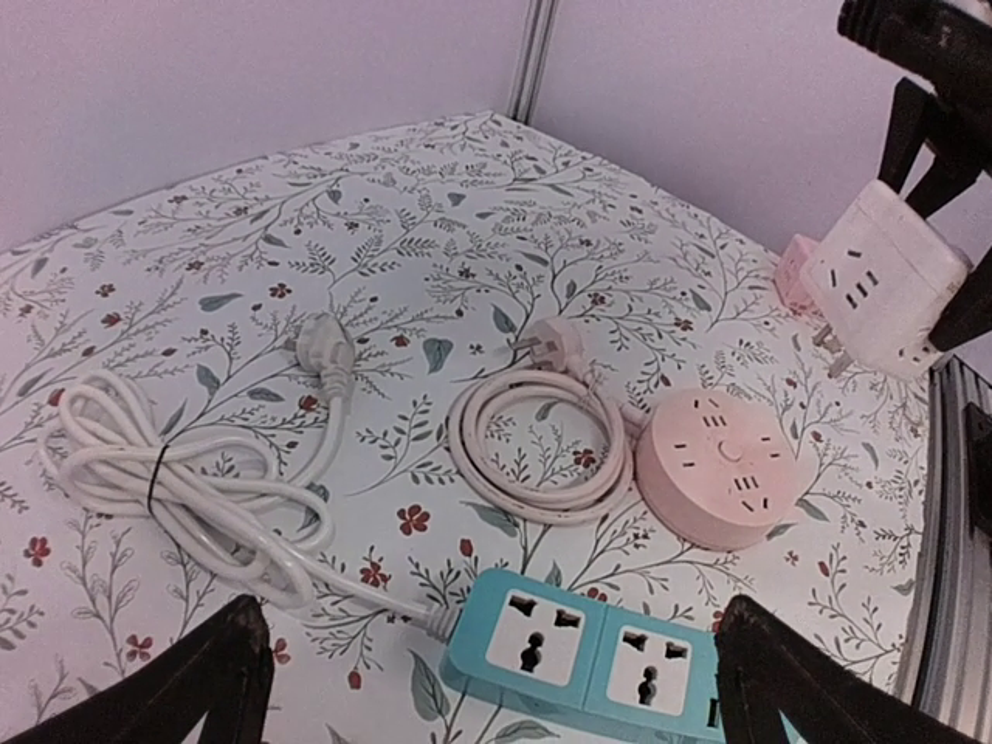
If the jaws kept going straight ahead, would they pass within 3 centimeters of the plug at (552, 341)? Reply YES or NO.

NO

Along the approach direction, how far must the gripper still advance to reach the plug at (552, 341) in centimeters?

About 23.7 centimeters, forward only.

Tell me the gap between the fingertips and the teal power strip. (in centimeters)

Distance is 11.2 centimeters.

